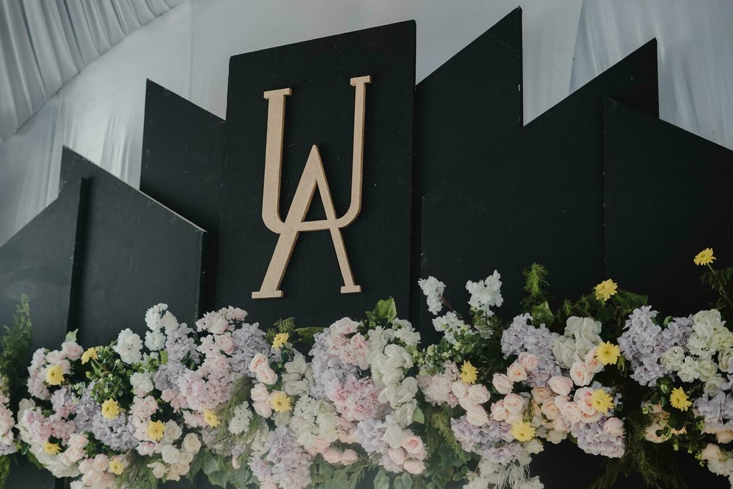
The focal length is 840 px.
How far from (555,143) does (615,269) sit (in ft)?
1.91

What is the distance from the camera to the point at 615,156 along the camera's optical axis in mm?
3265

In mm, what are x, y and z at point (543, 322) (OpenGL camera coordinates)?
(640, -280, -3045)

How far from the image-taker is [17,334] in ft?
14.1

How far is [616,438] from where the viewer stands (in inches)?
110

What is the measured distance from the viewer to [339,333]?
131 inches

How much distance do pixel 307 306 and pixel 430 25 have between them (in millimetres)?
1537

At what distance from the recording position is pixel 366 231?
3712 millimetres

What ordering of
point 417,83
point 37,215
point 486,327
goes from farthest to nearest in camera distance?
1. point 37,215
2. point 417,83
3. point 486,327

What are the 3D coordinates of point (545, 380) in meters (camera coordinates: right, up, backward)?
(0.63, -0.48, -2.95)

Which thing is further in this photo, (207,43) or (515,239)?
(207,43)

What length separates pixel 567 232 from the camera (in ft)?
10.9

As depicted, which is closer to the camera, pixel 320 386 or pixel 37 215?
pixel 320 386

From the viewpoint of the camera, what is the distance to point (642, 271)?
10.3 ft

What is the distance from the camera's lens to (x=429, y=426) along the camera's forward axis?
3202mm

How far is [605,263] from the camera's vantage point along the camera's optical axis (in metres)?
3.21

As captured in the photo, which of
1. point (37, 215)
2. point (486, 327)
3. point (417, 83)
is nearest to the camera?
point (486, 327)

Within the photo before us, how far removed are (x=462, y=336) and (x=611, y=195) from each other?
31.3 inches

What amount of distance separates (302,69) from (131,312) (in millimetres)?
1435

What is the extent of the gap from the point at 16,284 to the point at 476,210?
249cm

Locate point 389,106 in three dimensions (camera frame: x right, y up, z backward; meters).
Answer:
(0.10, 0.62, -3.80)

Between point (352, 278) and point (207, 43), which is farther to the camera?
point (207, 43)

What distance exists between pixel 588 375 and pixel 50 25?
12.5ft
